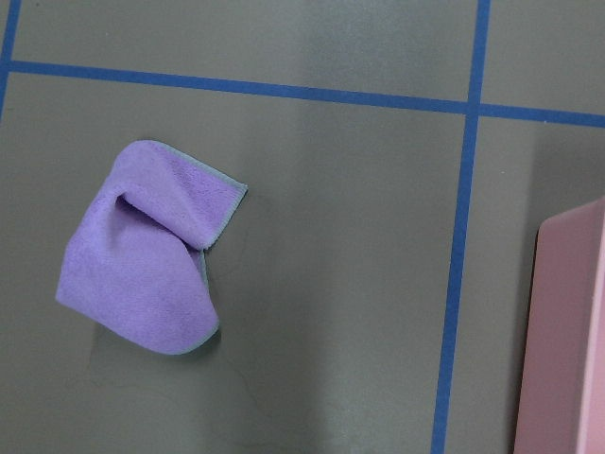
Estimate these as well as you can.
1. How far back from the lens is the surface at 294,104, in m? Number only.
0.360
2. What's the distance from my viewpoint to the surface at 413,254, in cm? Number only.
34.6
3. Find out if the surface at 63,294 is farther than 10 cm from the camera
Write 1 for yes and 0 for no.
1
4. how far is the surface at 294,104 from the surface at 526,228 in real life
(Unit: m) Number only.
0.209
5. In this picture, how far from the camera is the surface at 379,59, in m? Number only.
0.357
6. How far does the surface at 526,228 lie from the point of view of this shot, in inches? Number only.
13.4
